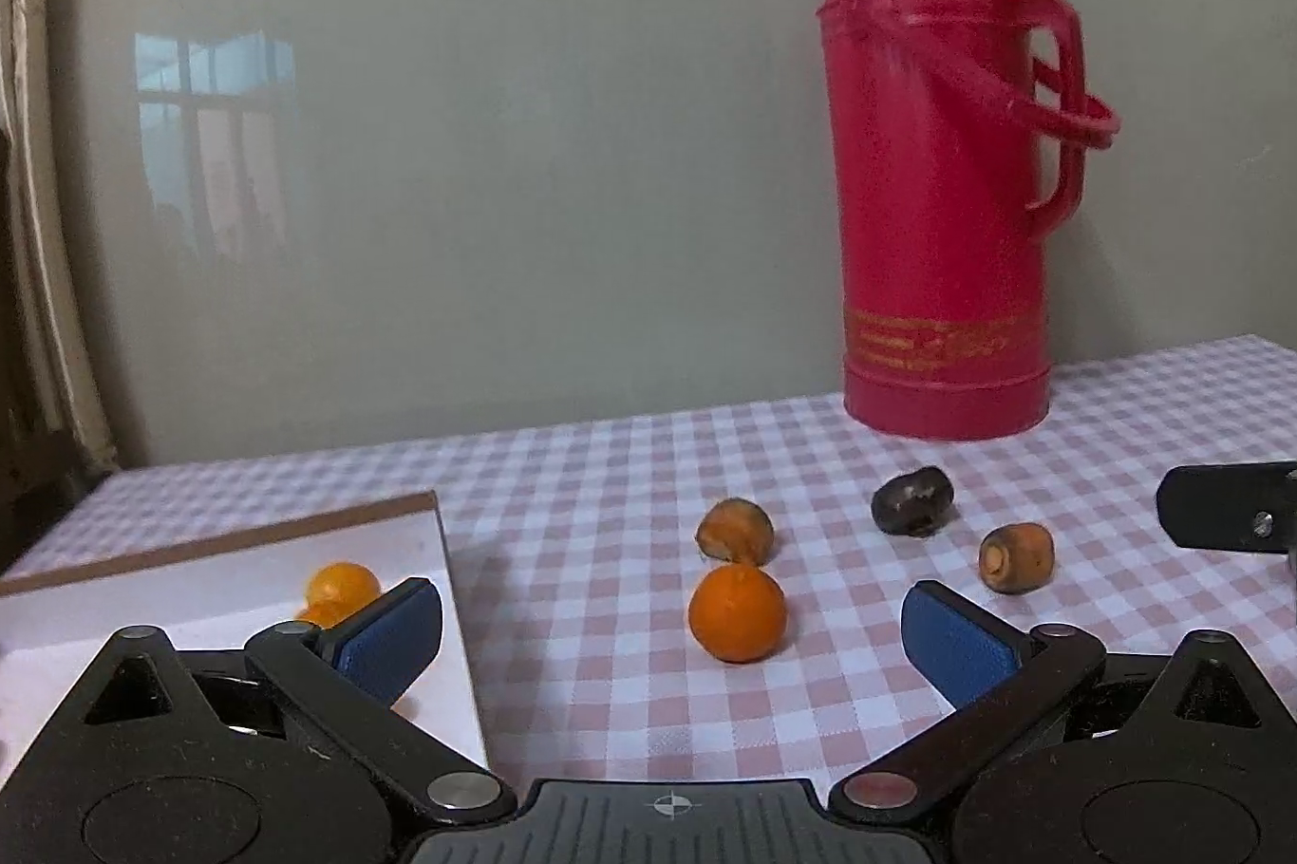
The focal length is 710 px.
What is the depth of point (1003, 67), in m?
0.36
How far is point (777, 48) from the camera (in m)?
0.49
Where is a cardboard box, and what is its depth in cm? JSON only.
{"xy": [196, 600], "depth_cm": 30.0}
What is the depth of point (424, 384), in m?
0.57
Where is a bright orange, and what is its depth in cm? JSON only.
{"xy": [739, 618], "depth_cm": 25.6}
